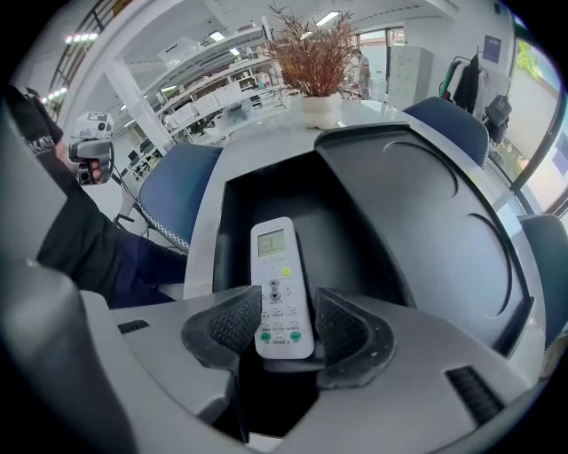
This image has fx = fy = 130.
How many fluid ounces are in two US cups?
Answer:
Two US cups hold 16 US fluid ounces.
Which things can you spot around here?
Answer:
Remote control, black box, potted plant, table, chairs, shelves, hanging bags and clothes, a person
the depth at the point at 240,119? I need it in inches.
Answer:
Close to 78.2 in.
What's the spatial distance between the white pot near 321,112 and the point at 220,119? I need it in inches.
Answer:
That's roughly 105.7 in.
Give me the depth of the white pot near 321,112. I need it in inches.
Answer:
Maybe 10.4 in.
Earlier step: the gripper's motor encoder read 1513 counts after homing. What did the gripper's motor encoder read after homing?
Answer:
It read 1513 counts after homing.
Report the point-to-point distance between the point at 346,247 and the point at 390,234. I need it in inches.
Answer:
Around 2.4 in.
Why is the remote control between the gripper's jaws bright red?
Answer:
It isn't red; it's white.
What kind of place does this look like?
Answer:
It looks like a bright indoor workspace or lab with tables, chairs and shelves.
